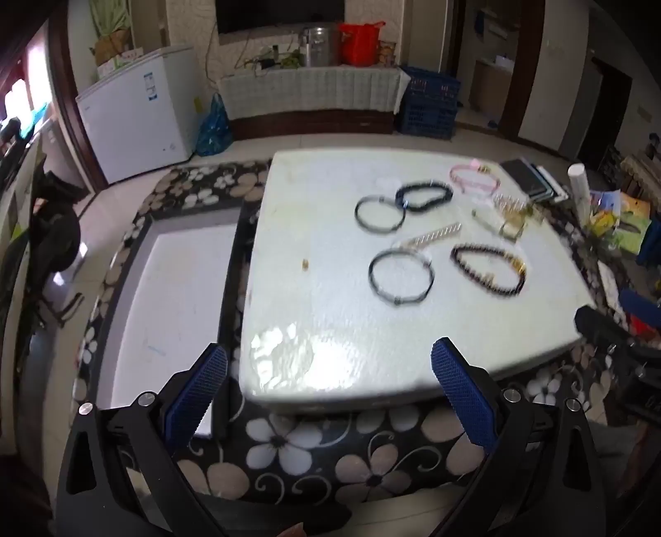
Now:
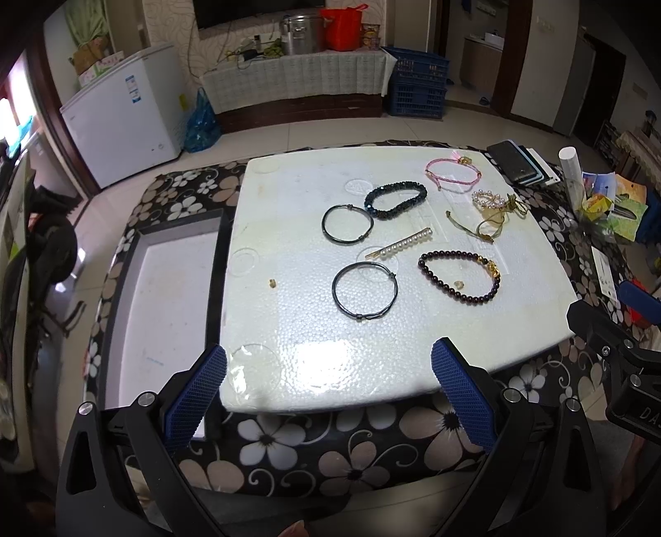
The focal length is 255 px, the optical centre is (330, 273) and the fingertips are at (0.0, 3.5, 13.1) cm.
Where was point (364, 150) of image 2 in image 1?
[391, 152]
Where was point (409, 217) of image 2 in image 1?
[438, 214]
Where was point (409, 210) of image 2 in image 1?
[438, 207]
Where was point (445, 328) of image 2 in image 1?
[478, 318]
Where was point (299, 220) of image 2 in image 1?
[331, 208]
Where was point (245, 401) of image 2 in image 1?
[270, 388]
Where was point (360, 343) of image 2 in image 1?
[397, 329]
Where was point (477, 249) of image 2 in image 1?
[503, 247]
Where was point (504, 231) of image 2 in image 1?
[524, 233]
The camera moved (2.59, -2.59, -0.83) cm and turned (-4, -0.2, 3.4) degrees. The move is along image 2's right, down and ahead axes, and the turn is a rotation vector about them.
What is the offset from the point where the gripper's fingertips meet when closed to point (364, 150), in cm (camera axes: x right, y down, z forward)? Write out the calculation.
Same point in image 1: (391, 152)
Lens distortion: too large to triangulate
Depth: about 29.3 cm
Right of the camera: about 4.3 cm
Down from the camera: about -15.4 cm
Offset = (right, down, depth) - fingertips = (4.3, -15.4, 29.3) - (0.0, 3.5, 13.1) = (4.3, -18.9, 16.2) cm
Is that point where the fingertips would close? no
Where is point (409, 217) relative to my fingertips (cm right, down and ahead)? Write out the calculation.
Same point in image 1: (438, 214)
Lens distortion: too large to triangulate
Depth: about 22.5 cm
Right of the camera: about 7.3 cm
Down from the camera: about -5.2 cm
Offset = (right, down, depth) - fingertips = (7.3, -5.2, 22.5) - (0.0, 3.5, 13.1) = (7.3, -8.7, 9.4) cm
Is that point where the fingertips would close? no
